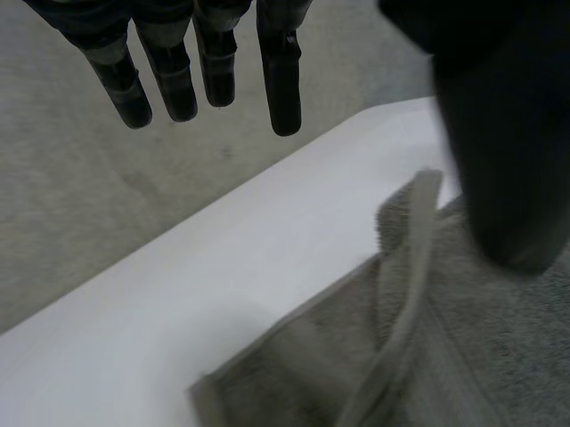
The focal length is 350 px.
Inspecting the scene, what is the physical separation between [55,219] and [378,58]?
869 mm

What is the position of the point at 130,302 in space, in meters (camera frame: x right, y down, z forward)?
(-0.202, 0.112, 0.452)

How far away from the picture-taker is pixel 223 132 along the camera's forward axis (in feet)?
2.290

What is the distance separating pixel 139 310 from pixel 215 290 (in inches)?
4.10

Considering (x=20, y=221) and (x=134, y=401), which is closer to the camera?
(x=134, y=401)

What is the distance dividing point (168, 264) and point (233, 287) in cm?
16.5

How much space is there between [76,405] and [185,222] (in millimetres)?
369

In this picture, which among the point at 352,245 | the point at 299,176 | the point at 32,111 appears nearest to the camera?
the point at 352,245

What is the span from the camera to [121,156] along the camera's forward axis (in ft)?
1.925

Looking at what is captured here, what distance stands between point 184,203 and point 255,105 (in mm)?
256

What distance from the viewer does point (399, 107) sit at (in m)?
0.795

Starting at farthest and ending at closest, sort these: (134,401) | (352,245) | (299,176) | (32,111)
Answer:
(299,176) > (32,111) > (352,245) > (134,401)

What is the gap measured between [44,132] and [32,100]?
0.148 feet

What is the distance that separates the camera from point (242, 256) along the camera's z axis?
44.9cm

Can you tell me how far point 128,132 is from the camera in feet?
1.934

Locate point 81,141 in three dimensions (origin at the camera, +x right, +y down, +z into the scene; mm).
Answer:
(-323, -118, 548)

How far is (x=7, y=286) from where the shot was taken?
1.674ft

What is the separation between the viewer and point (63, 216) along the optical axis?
545mm

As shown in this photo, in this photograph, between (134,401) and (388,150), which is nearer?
(134,401)

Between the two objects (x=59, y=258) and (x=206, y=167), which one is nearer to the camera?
(x=59, y=258)

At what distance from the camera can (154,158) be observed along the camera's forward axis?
2.038 feet

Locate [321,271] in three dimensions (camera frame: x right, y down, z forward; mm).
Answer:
(36, 57, 359)

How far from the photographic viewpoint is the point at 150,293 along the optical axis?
1.499 feet
